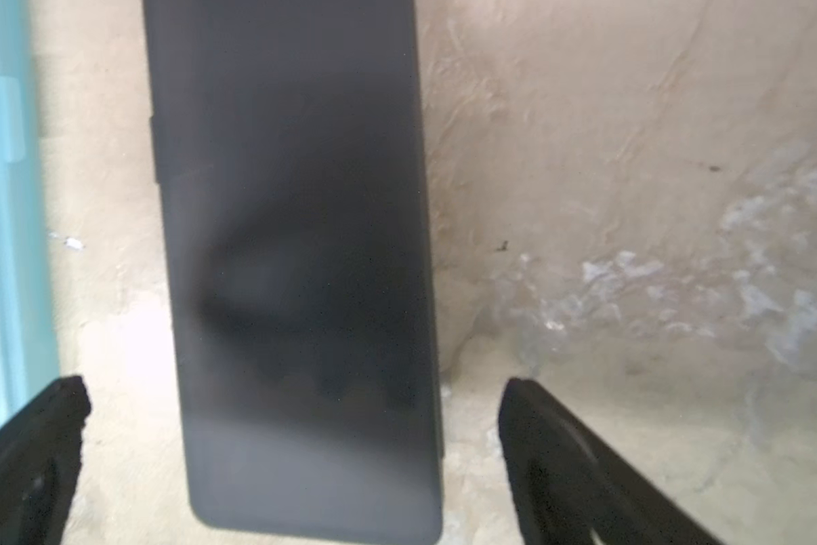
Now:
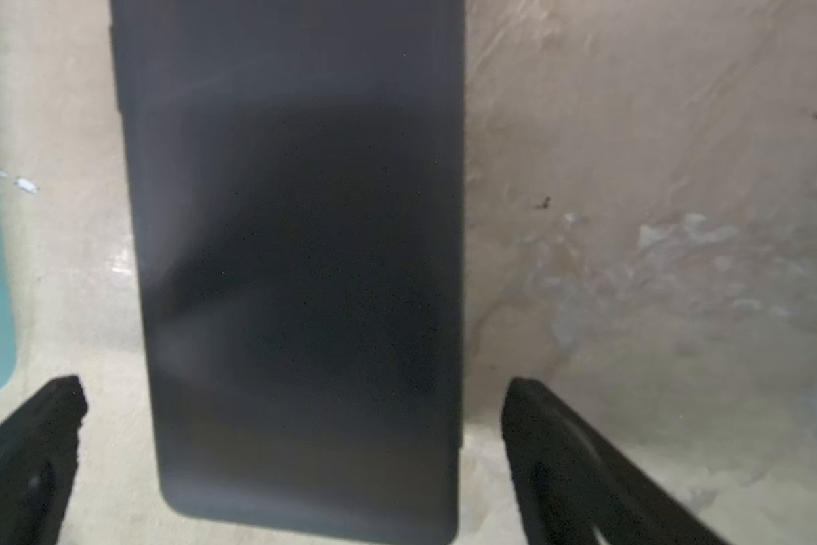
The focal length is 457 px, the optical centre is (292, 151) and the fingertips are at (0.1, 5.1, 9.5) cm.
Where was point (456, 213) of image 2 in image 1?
[421, 244]
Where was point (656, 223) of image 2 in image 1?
[595, 260]
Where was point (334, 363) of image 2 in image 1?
[333, 386]
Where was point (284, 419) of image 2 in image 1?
[294, 439]
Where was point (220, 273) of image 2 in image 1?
[236, 311]
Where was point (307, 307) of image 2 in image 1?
[310, 339]
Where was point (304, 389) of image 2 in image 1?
[310, 410]
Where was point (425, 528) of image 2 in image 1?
[415, 528]
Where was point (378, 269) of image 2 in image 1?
[366, 304]
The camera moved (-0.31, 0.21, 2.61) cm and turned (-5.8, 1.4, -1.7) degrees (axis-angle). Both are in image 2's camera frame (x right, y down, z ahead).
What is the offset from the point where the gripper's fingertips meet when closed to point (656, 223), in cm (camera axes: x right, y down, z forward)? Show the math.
Same point in image 1: (595, 260)
Lens distortion: small
Corrected for the turn = (595, 260) rotated by (5.8, -1.4, 1.7) degrees = (571, 219)
Shift in x = 571 - 656 = -85 px
Pixels from centre = 571 - 292 = 279 px
Depth = (focal length * move right - pixels from centre * move ahead) / shift = (457 * (-0.31) - 279 * 2.61) / (-85) = (-141.67 - 728.19) / (-85) = -869.86 / (-85) = 10.2 cm
Right of the camera = (x - centre x) * depth / focal length = (656 - 292) * 10.2 / 457 = 8.1 cm
Down from the camera = (y - centre y) * depth / focal length = (223 - 151) * 10.2 / 457 = 1.6 cm
Offset = (right, down, depth) - fingertips = (8.1, 1.6, 10.2) - (0.1, 5.1, 9.5) = (8.0, -3.5, 0.7) cm
Between the fingers? no
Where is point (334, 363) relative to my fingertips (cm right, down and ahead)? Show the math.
Same point in image 1: (333, 386)
Lens distortion: small, but non-square pixels can throw off triangulation
Depth ≈ 10.3 cm
Right of the camera ≈ 0.9 cm
Down from the camera ≈ 4.5 cm
Offset = (right, down, depth) - fingertips = (0.9, 4.5, 10.3) - (0.1, 5.1, 9.5) = (0.8, -0.6, 0.8) cm
Between the fingers? maybe
